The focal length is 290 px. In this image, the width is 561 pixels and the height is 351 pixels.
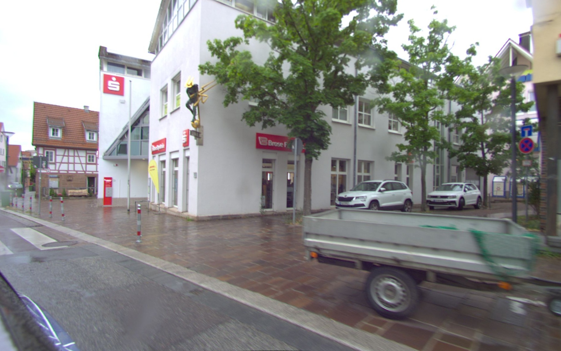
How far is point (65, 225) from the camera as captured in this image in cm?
1111

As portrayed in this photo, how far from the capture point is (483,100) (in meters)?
19.9

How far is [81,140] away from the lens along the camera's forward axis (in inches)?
1356

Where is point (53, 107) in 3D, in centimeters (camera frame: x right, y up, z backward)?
(-2710, 788, -3545)

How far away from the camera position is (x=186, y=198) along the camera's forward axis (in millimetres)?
12457

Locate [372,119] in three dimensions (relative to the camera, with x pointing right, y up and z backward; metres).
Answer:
(5.78, 3.23, -17.51)

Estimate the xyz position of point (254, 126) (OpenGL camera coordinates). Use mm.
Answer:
(-793, 1701, -10554)

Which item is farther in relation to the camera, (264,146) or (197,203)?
(264,146)

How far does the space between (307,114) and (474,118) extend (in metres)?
17.3

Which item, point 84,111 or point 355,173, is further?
point 84,111

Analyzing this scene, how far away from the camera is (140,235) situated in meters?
20.2

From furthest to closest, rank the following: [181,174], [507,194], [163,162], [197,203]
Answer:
[507,194]
[163,162]
[181,174]
[197,203]

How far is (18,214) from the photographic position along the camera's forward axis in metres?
16.2

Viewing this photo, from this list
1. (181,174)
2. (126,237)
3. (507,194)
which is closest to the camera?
(181,174)

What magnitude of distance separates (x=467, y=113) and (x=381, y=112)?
11.4 meters

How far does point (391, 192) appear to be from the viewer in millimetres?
13060

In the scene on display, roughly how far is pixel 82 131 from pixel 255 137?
107 ft

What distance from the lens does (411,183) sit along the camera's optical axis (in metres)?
19.9

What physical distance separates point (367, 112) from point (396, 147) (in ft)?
10.7

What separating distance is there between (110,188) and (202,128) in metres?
12.0

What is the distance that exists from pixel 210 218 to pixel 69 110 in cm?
3565

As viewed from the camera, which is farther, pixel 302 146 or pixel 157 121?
pixel 157 121

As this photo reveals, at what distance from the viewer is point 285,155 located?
1335 centimetres
